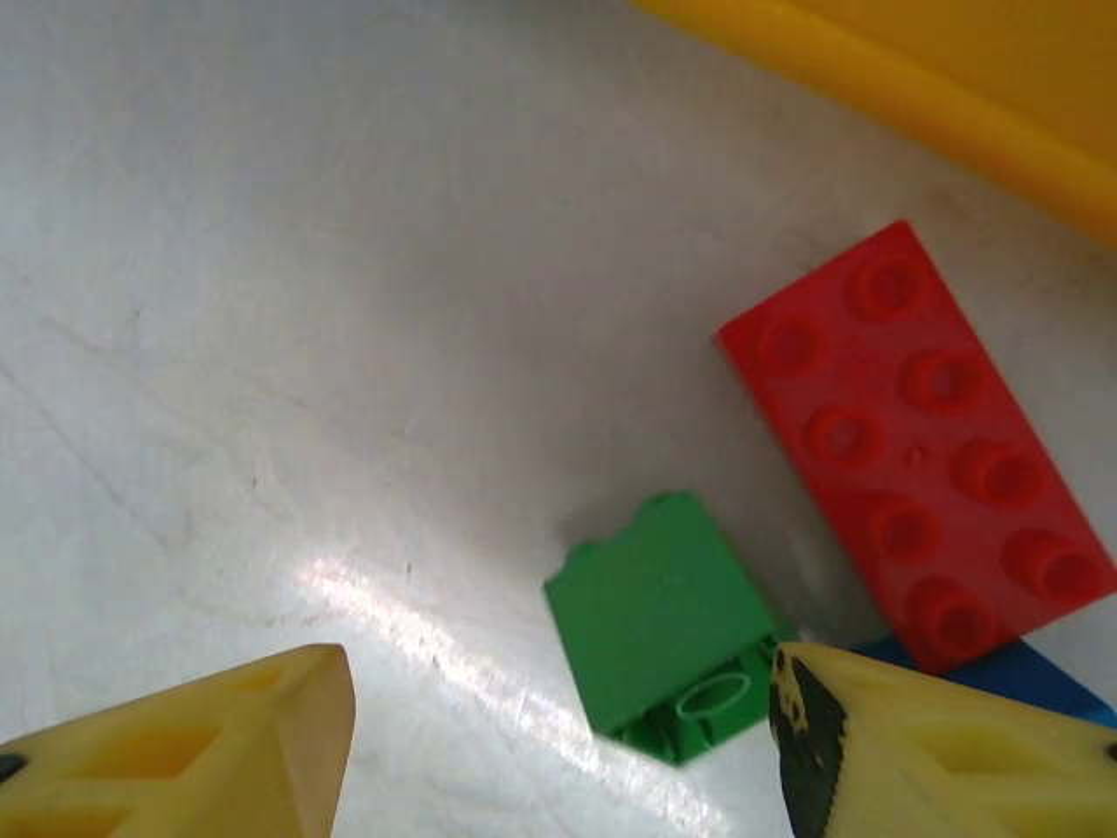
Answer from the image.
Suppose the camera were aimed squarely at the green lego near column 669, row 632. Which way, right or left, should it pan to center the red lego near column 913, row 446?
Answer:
right
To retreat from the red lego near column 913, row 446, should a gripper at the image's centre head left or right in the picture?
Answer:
left
